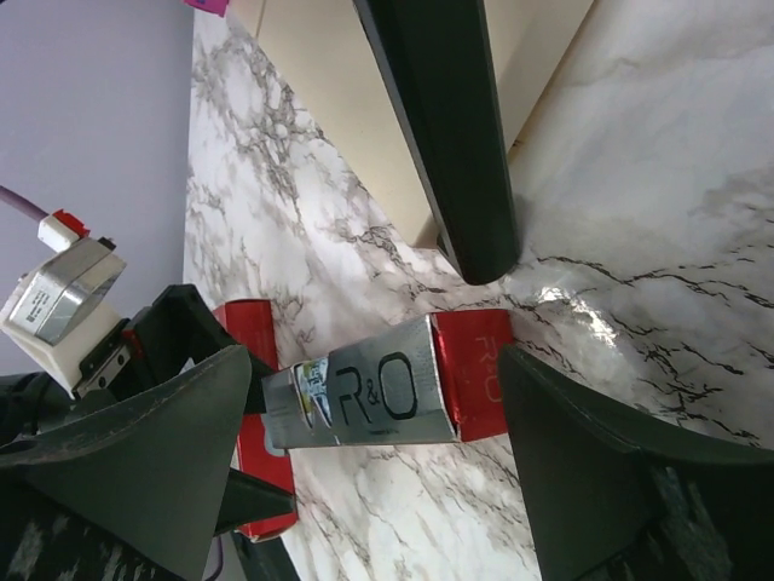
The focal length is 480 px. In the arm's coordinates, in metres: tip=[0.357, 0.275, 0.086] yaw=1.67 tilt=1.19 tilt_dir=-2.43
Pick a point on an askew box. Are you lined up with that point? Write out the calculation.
Askew box: pixel (415, 384)
Where the gripper would land if it went straight down: (428, 349)
Gap right in the picture ≈ -0.007 m
Gap up in the picture ≈ -0.012 m
Picture right, in the arm's axes = (cos(yaw), sin(yaw)) = (cos(1.67), sin(1.67)) = (-0.099, 0.995)
Picture up, in the arm's axes = (-sin(yaw), cos(yaw)) = (-0.995, -0.099)
Move = gap right × picture right + gap up × picture up = -0.007 × (-0.099, 0.995) + (-0.012) × (-0.995, -0.099) = (0.013, -0.006) m
Goal = tip + move = (0.357, 0.275) + (0.013, -0.006) = (0.370, 0.269) m
Length of the move = √(0.013² + (-0.006)²) = 0.014 m
Lined up (within 0.02 m)? 0.014 < 0.02, so yes
